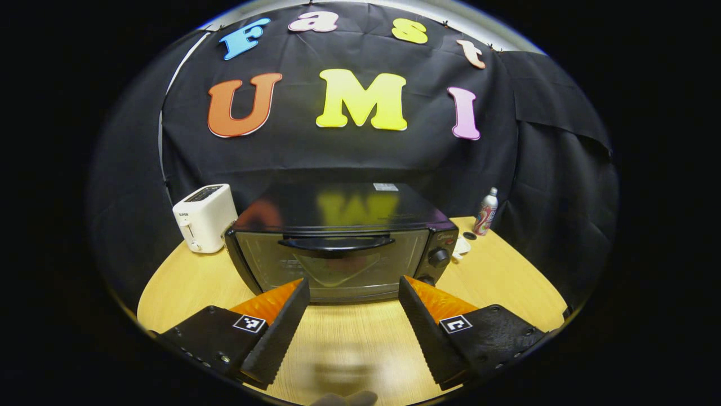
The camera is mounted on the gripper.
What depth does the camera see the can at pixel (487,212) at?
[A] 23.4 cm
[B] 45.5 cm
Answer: B
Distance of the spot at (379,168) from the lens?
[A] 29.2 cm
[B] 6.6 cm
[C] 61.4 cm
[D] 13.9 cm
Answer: C
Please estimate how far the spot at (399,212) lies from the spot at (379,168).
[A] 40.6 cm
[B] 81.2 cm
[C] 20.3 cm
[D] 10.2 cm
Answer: A
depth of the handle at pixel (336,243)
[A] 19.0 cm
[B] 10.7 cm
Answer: A
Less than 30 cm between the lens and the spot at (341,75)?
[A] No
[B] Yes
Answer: A
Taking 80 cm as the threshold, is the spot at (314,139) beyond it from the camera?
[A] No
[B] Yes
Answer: A
